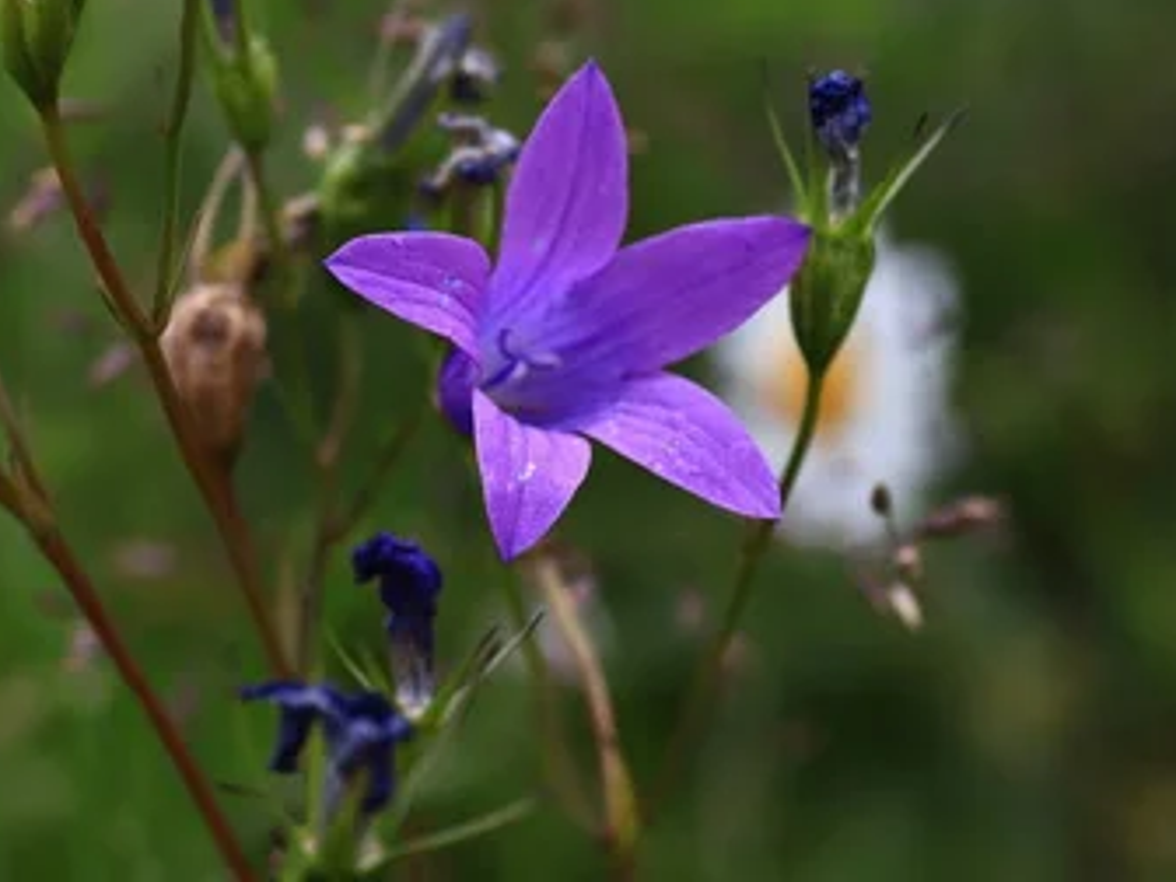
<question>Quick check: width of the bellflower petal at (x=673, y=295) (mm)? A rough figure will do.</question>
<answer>7 millimetres</answer>
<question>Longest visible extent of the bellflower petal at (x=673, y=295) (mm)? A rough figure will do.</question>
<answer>19 millimetres</answer>
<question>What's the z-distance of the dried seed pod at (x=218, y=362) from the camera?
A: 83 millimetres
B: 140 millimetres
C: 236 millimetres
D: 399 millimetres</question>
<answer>C</answer>
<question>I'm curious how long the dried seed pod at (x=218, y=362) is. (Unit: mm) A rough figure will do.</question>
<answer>12 millimetres</answer>
